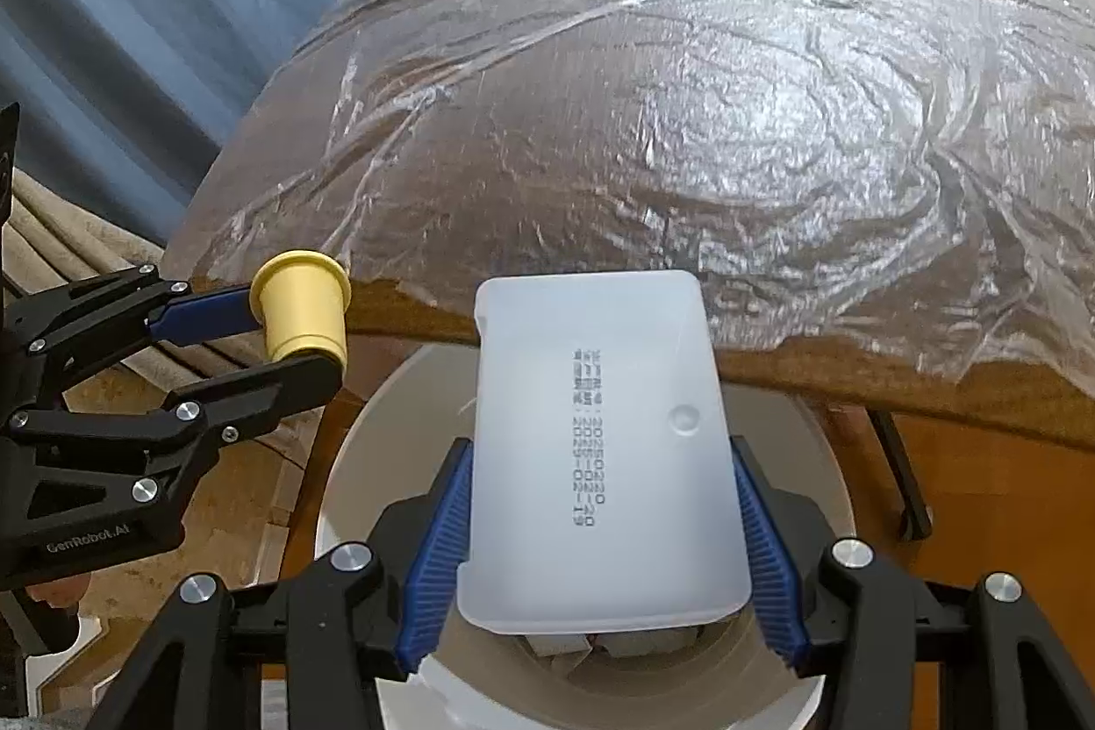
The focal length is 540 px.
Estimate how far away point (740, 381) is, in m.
0.152
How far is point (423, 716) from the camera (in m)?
0.224
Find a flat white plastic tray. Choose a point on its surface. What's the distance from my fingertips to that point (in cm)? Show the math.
Where the fingertips would meet: at (606, 473), depth ≈ 12.9 cm
Flat white plastic tray: at (603, 444), depth ≈ 10.9 cm
Ahead = object depth − fingertip depth = 10.9 − 12.9 = -2.0 cm
Right of the fingertips ≈ -0.1 cm
Down from the fingertips ≈ -1.2 cm
Total distance = √(ahead² + right² + down²) = √((-2.0)² + (-0.1)² + (-1.2)²) = 2.3 cm
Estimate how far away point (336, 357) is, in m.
0.150
